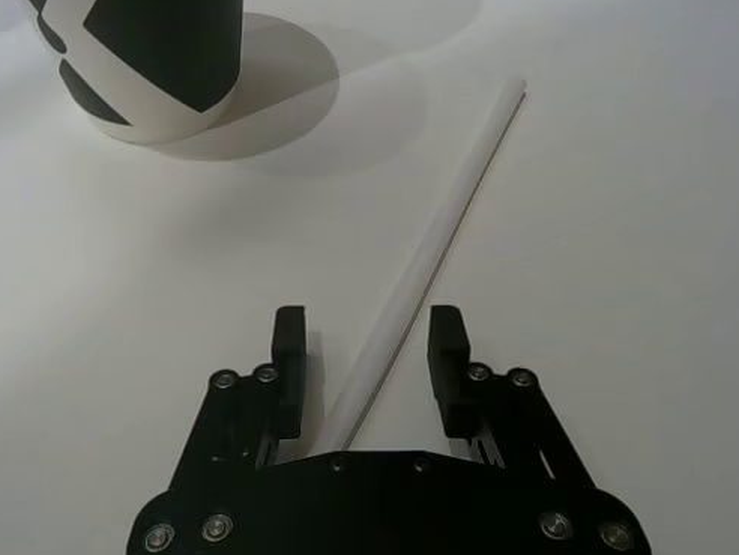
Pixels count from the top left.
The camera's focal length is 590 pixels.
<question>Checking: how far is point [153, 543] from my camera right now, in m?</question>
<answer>The depth is 0.104 metres.</answer>
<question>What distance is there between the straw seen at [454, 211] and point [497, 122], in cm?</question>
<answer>About 5.0 centimetres apart.</answer>
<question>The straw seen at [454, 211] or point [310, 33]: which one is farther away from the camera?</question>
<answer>It would be point [310, 33].</answer>
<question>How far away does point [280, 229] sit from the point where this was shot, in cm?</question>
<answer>I'd say 20.2 centimetres.</answer>
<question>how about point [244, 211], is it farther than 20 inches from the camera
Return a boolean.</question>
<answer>False</answer>
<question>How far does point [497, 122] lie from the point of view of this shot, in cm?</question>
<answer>23.5 centimetres.</answer>
